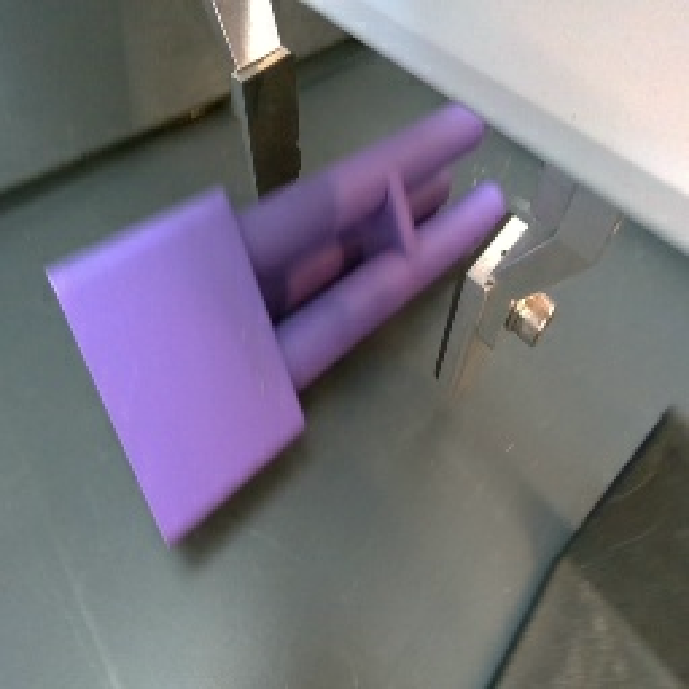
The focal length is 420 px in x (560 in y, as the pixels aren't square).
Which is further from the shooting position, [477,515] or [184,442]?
[477,515]

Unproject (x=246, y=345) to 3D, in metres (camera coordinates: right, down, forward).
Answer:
(-0.022, 0.000, 0.104)

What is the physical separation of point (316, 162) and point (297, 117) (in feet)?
0.178

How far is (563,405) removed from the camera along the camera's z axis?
0.149 metres

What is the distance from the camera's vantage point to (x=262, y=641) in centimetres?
10.6

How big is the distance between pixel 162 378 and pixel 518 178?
0.621ft

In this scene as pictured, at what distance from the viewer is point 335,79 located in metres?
0.243

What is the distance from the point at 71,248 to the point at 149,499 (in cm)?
10.8

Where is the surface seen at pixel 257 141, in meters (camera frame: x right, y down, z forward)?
(-0.027, -0.052, 0.142)

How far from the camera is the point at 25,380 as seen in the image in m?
0.135

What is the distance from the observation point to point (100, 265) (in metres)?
0.087

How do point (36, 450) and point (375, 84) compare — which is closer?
point (36, 450)

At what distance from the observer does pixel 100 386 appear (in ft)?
0.286

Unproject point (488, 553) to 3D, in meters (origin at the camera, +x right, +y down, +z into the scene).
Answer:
(0.044, 0.046, 0.122)

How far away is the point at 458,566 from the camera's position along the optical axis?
0.119 metres

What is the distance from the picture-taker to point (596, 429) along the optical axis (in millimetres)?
145

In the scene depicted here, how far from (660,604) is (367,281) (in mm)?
101

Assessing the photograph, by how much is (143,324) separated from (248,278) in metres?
0.026

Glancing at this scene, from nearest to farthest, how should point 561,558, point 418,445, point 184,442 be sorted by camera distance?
point 184,442 → point 561,558 → point 418,445

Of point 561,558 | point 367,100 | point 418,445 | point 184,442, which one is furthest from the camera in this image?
point 367,100

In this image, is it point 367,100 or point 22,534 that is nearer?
point 22,534

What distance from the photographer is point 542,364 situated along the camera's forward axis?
0.514 ft

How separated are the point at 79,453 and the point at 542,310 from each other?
0.137 meters
